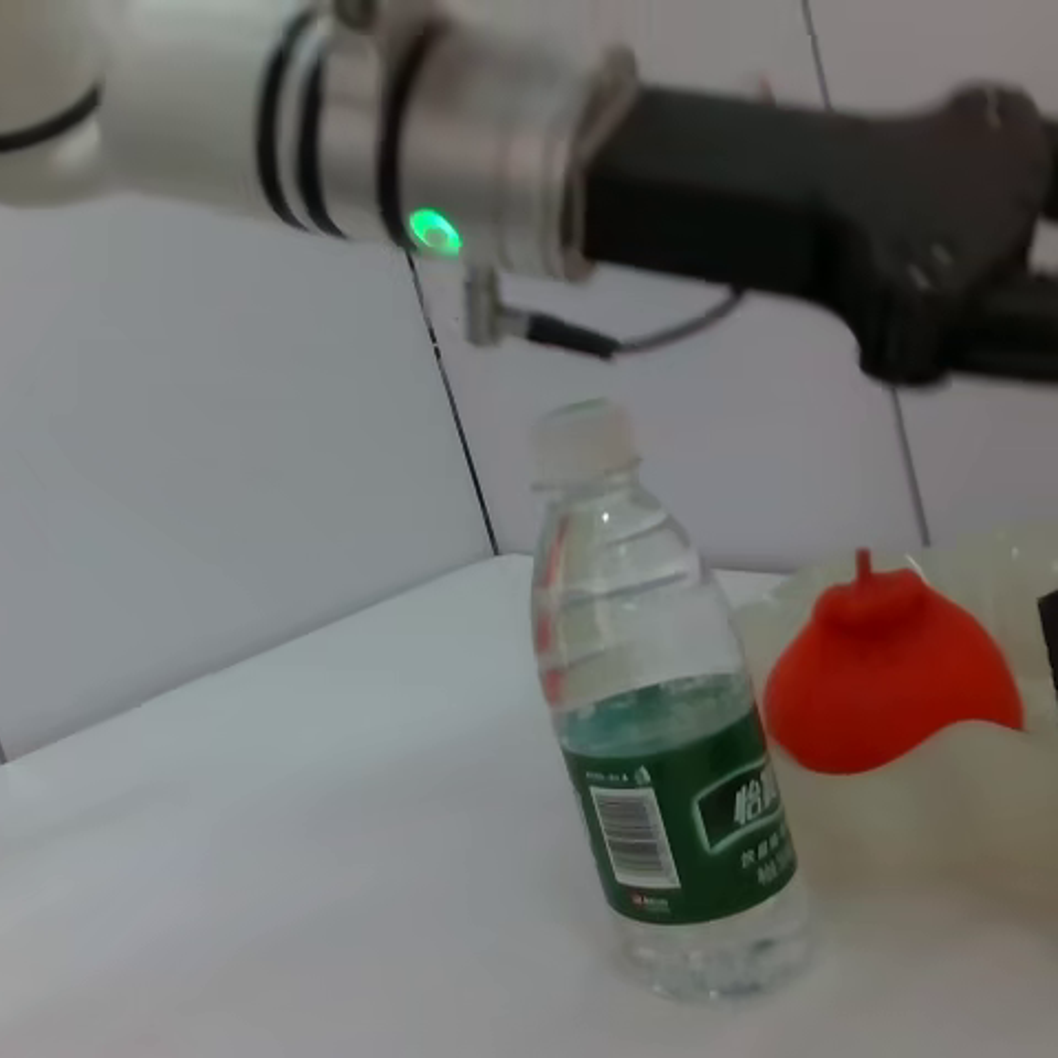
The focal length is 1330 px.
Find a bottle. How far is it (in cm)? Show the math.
Pixel: (664, 750)
Edges: (568, 409), (736, 993)
Span in the image = √((736 − 568)² + (993 − 409)²) = 608 px
Actual span ≈ 18.0 cm
Depth = focal length × actual span / span in the image = 1330 × 18.0 / 608 = 39.4 cm
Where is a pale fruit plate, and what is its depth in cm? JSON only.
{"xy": [937, 805], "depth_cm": 40.3}
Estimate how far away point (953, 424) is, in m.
0.65
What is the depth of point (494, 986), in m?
0.44
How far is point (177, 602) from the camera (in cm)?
92.8
